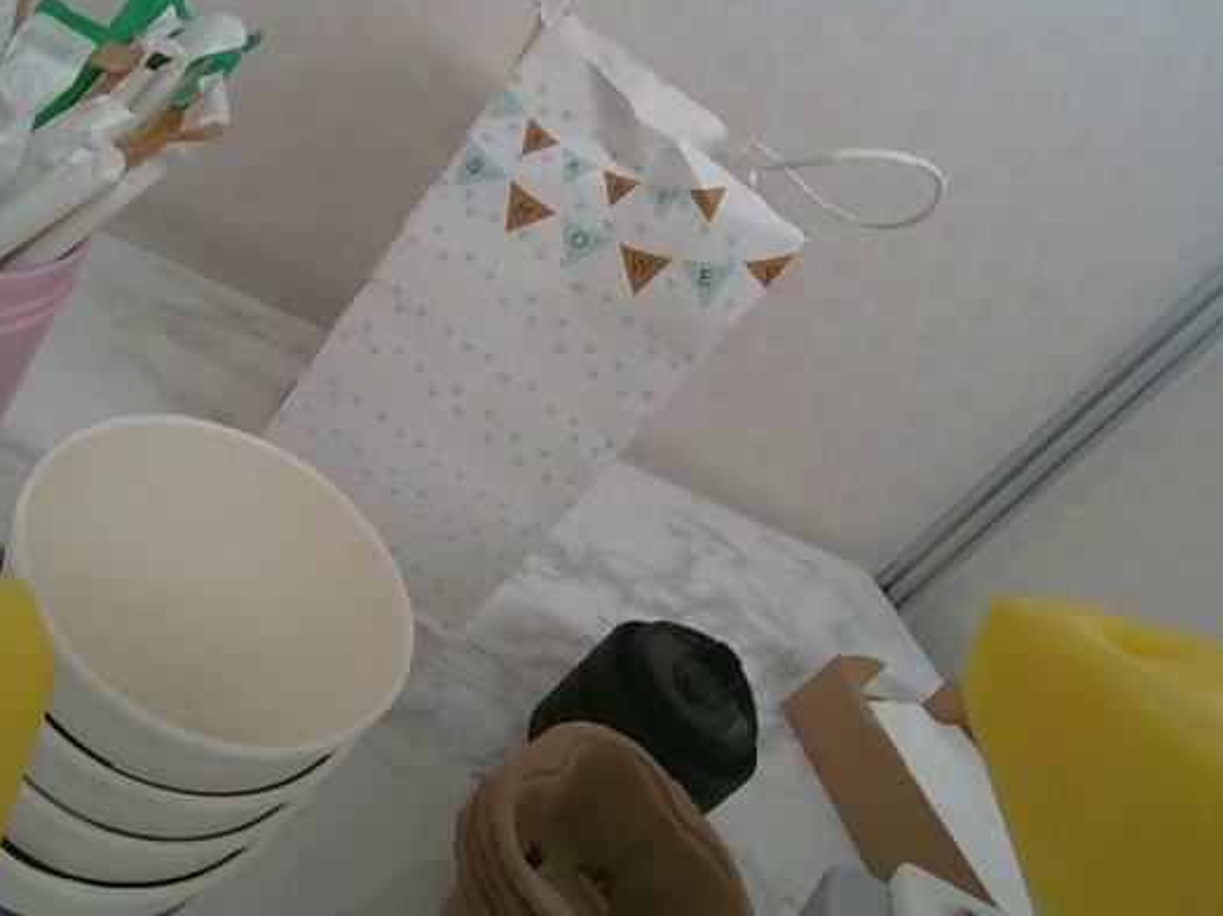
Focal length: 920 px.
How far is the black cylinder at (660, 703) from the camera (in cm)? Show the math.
Actual size ≈ 9.0 cm
Opposite edges: (573, 667), (757, 744)
Apparent size = sqrt((757 - 573)^2 + (744 - 667)^2) = 199 px
Distance = focal length * actual size / apparent size = 920 * 9.0 / 199 = 41.6 cm
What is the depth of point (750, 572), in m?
0.75
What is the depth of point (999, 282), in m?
0.76
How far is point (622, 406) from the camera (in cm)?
33.0
